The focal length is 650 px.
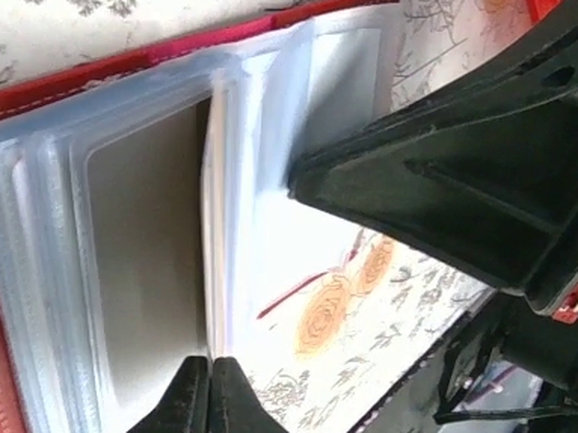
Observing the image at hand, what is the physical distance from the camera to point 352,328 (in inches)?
12.35

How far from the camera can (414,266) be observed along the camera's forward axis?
35.0 centimetres

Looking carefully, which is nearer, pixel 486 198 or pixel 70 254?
pixel 70 254

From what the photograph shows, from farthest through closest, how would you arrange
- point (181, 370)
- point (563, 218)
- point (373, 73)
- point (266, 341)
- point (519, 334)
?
point (519, 334), point (266, 341), point (373, 73), point (563, 218), point (181, 370)

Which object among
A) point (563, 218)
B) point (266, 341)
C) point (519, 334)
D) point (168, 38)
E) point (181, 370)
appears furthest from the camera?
point (519, 334)

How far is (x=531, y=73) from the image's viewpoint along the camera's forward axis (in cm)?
19.1

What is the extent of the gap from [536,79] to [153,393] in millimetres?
144

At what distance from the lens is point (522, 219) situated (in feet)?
0.652

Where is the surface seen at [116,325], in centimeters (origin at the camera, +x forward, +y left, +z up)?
(17.1, 4.7, -3.0)

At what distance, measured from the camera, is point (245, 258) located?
205 millimetres

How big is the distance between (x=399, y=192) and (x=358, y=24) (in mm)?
53

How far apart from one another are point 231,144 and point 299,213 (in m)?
0.055

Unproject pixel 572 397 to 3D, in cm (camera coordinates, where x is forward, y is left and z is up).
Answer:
(47.7, -20.3, -13.1)

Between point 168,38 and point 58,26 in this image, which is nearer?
point 58,26

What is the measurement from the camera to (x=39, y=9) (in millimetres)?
127

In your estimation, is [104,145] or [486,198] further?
[486,198]

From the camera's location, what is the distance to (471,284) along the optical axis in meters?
0.450

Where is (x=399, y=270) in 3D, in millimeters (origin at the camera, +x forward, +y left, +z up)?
(333, -55, -28)

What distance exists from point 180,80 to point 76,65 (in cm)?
2.5

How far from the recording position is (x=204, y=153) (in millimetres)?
176

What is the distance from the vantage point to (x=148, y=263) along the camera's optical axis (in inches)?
6.83

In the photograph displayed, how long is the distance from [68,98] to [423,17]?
6.32 inches
